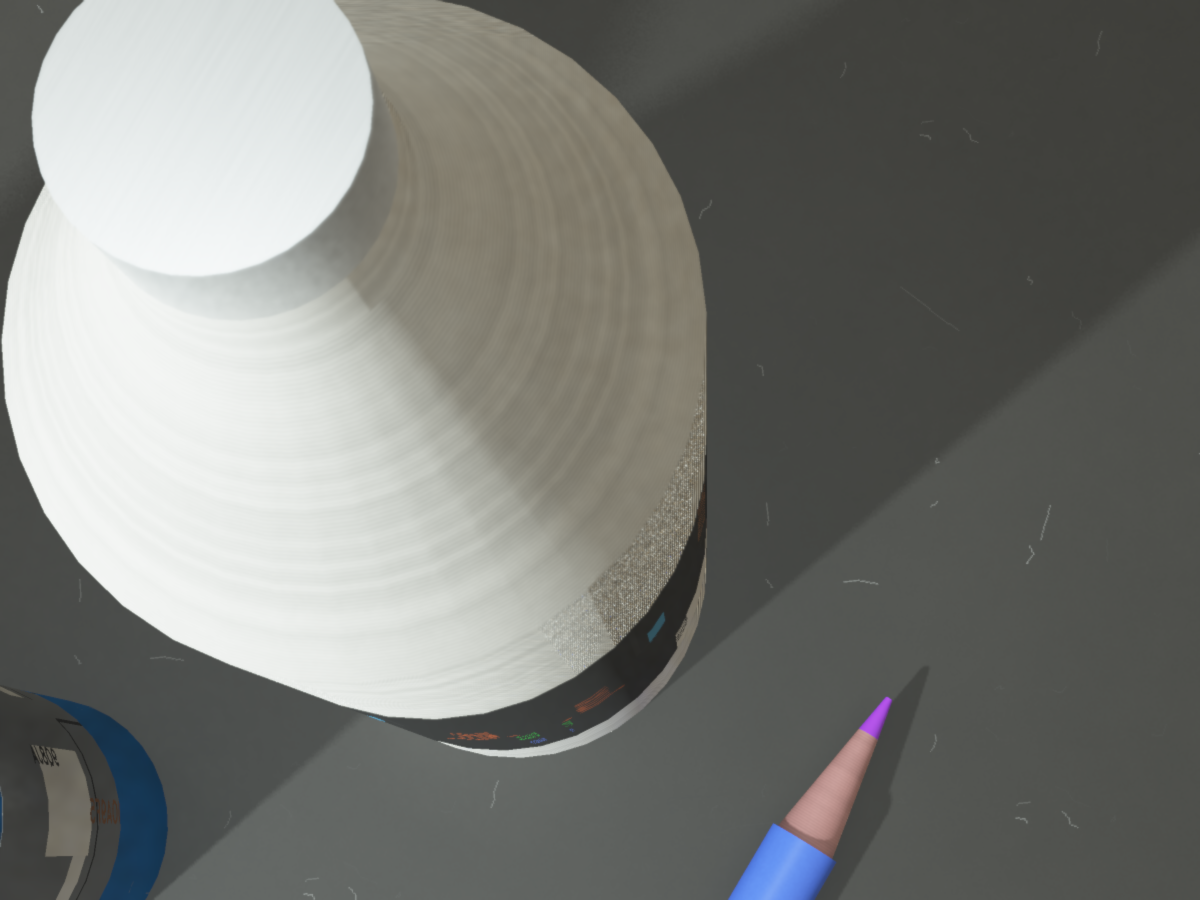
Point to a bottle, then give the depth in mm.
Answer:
[367,359], 209 mm

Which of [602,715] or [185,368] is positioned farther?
[602,715]

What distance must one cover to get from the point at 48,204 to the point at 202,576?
4.9 cm

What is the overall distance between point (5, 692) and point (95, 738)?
3.5cm

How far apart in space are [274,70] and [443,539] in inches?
2.65

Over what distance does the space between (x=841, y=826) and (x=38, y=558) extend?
0.647 ft

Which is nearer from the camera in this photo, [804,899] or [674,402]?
[674,402]

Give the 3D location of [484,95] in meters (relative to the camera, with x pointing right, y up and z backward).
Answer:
(-0.013, 0.039, -0.230)

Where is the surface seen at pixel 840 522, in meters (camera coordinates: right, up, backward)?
(0.056, -0.017, -0.486)

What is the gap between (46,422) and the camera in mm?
244

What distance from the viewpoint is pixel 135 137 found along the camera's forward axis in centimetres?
18.2

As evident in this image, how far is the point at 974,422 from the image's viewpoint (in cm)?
48.9

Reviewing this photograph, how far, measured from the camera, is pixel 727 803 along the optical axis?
0.47 m

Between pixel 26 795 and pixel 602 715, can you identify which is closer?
pixel 26 795

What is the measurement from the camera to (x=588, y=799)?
0.48 meters

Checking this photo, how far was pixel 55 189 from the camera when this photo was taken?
0.18m

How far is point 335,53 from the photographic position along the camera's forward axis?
0.18 meters

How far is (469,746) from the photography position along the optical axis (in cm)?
42.9
